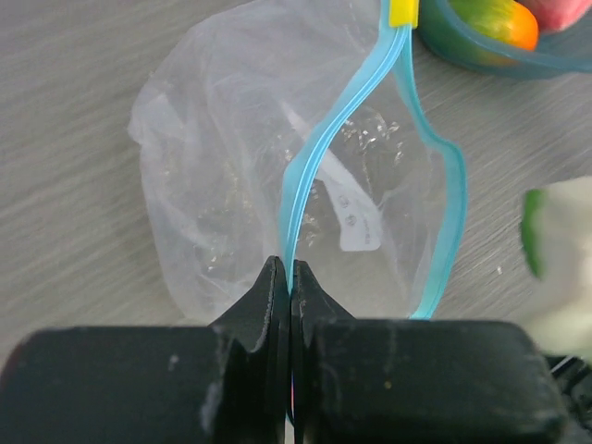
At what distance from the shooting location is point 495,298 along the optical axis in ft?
1.265

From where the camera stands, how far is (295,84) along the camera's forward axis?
364 mm

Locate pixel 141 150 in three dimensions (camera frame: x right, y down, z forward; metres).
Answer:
(-0.140, -0.066, 0.324)

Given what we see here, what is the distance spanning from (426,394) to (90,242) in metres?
0.335

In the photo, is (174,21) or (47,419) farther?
(174,21)

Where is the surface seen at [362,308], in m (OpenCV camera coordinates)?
(0.066, 0.085, 0.366)

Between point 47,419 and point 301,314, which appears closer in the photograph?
point 47,419

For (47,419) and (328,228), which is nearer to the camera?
(47,419)

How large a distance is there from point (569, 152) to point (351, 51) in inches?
11.30

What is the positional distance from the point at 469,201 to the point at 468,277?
8.1 cm

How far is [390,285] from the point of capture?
1.233ft

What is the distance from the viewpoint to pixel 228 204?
341 mm

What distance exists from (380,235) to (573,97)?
0.300 meters

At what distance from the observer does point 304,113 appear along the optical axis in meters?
0.363

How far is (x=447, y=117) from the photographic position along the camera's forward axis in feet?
1.287

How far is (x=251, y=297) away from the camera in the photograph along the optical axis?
0.342ft

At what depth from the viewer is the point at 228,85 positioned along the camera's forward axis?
35.0cm

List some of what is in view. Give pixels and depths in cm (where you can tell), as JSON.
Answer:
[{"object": "zip-top bag", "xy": [222, 185], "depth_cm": 34.3}, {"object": "zipper", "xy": [319, 147]}]
